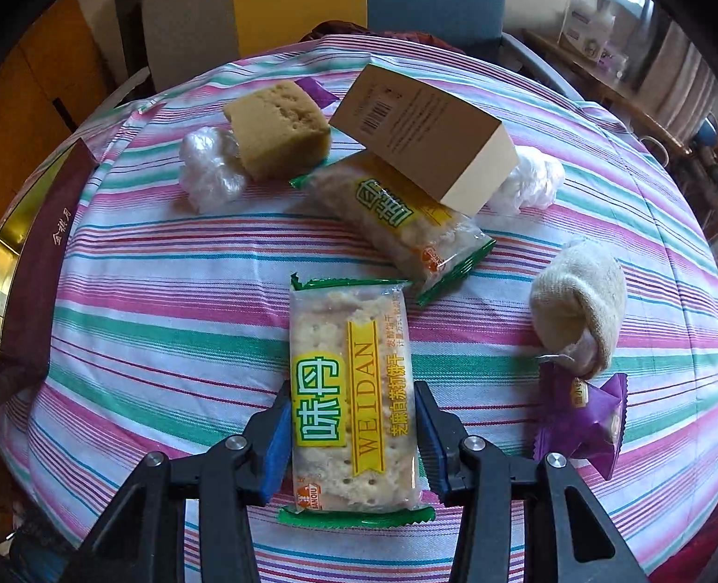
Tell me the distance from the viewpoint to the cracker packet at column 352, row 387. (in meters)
Approx. 0.103 meters

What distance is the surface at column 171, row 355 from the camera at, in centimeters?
Approx. 12.8 centimeters

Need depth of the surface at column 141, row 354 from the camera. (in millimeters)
Approx. 127 millimeters

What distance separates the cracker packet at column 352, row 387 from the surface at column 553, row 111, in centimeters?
Approx. 39.4 centimeters

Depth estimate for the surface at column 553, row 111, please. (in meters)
Approx. 0.245 meters

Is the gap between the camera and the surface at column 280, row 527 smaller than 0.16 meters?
Yes

